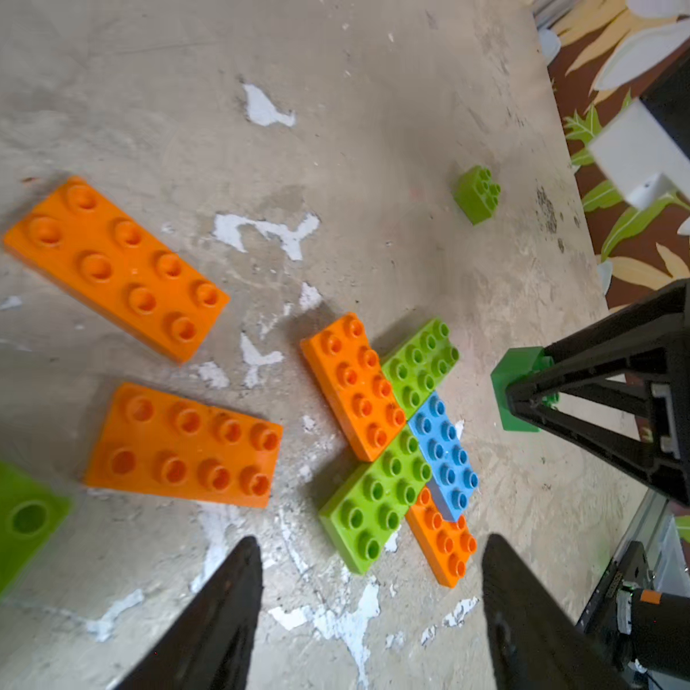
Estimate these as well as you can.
- Which of the blue brick at x=452, y=485 or the orange brick at x=76, y=238 sits with a smaller gap to the image's upper border?
- the orange brick
- In standard image coordinates, is the x value of the orange brick at x=76, y=238 less than half the image width?
- yes
- If the blue brick at x=452, y=485 were pushed to the right in the image, would it end up nearer the photo's centre?
- no
